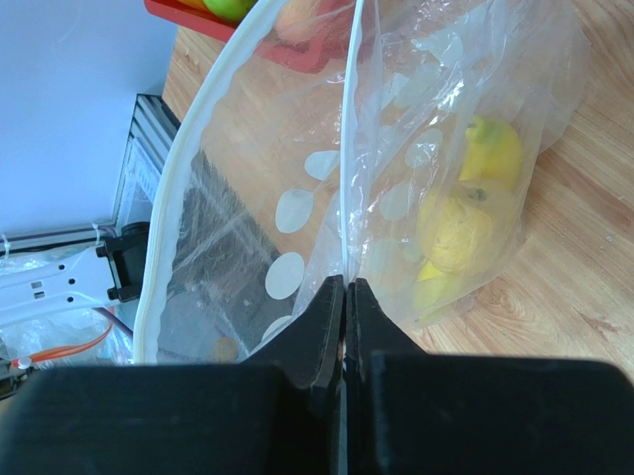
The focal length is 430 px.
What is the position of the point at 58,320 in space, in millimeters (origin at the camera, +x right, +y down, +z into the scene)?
(-418, 134, 713)

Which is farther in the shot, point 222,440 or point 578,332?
point 578,332

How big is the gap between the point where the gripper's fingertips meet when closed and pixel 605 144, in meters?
0.217

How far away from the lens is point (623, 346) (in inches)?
10.46

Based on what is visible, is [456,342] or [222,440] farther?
[456,342]

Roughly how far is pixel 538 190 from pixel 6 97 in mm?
666

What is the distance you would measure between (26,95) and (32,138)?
0.071m

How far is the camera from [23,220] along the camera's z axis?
2.423 feet

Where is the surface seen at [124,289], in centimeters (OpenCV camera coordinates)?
(-21.7, 5.9, 49.5)

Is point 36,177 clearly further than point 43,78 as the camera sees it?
Yes

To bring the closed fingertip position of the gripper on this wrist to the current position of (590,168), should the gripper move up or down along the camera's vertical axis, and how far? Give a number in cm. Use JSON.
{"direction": "up", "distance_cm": 6.2}

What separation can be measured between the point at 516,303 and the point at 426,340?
9.3cm

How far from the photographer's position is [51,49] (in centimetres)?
58.0

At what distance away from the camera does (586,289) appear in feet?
0.908

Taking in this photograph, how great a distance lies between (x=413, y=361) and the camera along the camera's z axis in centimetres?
3.4

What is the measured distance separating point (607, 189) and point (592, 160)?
20 mm

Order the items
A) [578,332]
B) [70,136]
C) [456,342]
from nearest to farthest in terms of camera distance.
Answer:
[578,332]
[456,342]
[70,136]

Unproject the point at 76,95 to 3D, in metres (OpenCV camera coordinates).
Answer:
(-0.352, -0.209, 0.645)

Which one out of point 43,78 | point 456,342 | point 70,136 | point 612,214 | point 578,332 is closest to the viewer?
point 612,214

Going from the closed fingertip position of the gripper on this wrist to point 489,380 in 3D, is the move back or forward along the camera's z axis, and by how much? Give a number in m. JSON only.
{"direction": "back", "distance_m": 0.117}

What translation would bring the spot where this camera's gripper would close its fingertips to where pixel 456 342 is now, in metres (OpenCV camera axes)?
(0.110, 0.073, 0.207)

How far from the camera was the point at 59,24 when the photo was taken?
0.564 meters

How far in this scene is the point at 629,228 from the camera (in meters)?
0.254

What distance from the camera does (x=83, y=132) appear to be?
2.268ft

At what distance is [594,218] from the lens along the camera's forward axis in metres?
0.267

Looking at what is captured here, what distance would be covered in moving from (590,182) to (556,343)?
11.7cm

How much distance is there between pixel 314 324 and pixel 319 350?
0.052 ft
